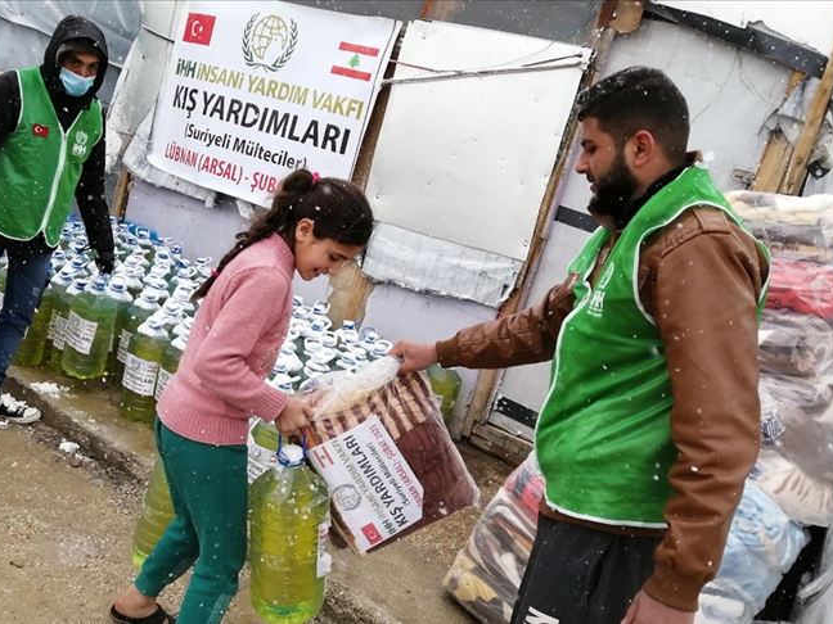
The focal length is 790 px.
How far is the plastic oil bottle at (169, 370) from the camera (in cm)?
442.6
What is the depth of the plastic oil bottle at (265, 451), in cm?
350.8
